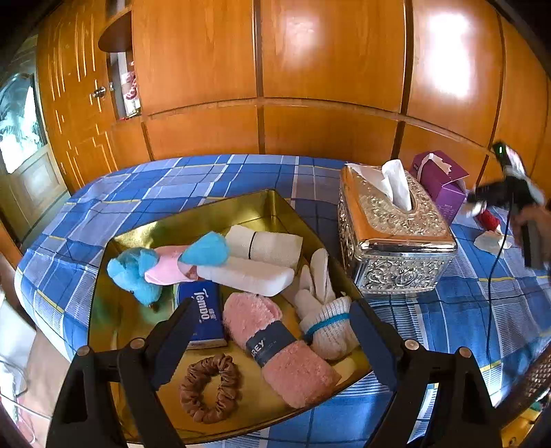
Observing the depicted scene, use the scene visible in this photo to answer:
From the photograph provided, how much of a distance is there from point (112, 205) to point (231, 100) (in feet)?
1.36

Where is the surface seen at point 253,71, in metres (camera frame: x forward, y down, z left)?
(0.405, -0.424, 0.049)

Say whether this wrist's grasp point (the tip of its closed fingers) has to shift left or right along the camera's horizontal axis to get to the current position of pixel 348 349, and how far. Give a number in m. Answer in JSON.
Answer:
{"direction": "right", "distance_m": 0.068}

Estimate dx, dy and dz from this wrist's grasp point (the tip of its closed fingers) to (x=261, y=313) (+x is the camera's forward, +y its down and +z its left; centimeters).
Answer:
(5.7, 3.3, 1.1)

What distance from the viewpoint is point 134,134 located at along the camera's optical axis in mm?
546

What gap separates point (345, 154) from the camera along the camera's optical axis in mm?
533

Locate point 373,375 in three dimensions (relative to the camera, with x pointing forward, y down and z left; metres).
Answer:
(0.167, 0.138, -0.102)

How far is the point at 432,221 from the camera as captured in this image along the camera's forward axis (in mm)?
175

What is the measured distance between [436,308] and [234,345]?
0.26 m

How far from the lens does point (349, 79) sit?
0.39 metres

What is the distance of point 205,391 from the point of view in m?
0.16

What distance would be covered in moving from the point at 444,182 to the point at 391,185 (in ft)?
0.36

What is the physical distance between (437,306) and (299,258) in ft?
0.66

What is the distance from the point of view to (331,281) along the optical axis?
21.7 cm

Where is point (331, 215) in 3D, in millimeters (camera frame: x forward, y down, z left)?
(348, -41, -98)

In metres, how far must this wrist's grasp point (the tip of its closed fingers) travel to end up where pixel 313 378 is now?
0.08

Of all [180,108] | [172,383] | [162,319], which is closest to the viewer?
[172,383]

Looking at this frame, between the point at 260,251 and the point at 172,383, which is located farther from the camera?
the point at 260,251

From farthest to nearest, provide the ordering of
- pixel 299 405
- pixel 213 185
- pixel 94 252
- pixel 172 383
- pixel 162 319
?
1. pixel 213 185
2. pixel 94 252
3. pixel 162 319
4. pixel 172 383
5. pixel 299 405

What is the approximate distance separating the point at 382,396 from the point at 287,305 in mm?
149

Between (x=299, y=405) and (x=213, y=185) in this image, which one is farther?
(x=213, y=185)

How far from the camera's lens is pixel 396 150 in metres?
0.49

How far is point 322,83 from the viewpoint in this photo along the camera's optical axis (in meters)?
0.41

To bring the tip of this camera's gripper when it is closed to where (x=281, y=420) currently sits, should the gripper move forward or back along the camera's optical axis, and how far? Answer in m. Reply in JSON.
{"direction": "back", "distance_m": 0.023}

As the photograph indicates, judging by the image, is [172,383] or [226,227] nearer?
[172,383]

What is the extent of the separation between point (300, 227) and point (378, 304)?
0.14m

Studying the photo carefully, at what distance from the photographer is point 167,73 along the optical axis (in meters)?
0.40
